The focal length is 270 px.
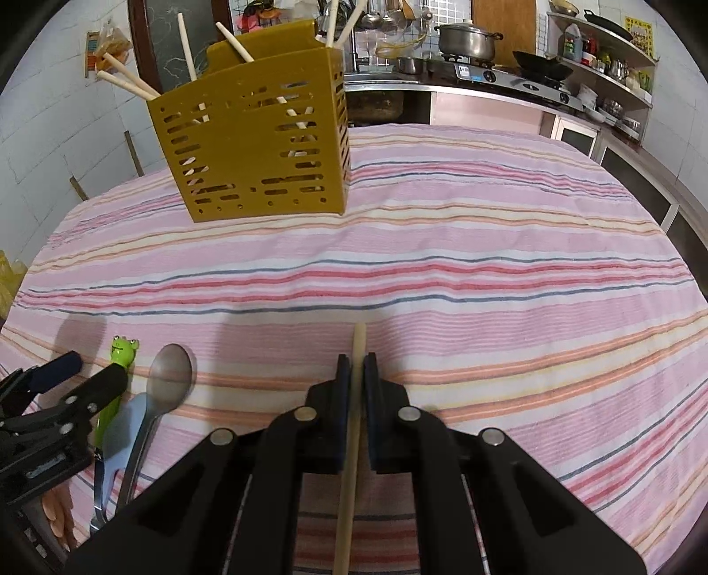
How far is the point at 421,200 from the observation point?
0.681 feet

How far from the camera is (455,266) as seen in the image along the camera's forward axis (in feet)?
0.53

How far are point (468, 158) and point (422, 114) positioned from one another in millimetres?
760

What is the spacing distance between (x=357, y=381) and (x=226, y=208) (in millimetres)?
187

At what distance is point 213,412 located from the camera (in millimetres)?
113

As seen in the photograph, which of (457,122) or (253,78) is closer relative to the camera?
(253,78)

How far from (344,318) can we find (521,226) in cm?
15.7

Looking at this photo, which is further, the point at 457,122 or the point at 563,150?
the point at 457,122

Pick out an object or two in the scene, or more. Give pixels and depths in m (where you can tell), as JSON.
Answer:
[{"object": "steel pot", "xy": [468, 37]}, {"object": "pink striped cloth", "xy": [486, 247], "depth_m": 0.169}, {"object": "gas stove", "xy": [508, 77]}]

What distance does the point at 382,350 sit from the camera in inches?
5.12

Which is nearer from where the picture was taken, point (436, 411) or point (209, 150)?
point (436, 411)

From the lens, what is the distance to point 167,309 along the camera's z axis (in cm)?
15.6

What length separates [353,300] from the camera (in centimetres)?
14.9

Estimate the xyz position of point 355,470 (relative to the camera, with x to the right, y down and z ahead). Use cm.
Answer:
(0.0, 7.4, 9.4)

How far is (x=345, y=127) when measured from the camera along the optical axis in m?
0.20

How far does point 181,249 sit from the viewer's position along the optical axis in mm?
196

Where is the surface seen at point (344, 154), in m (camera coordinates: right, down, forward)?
(-0.009, -0.107, 0.197)

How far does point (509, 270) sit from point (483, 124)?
101.9cm
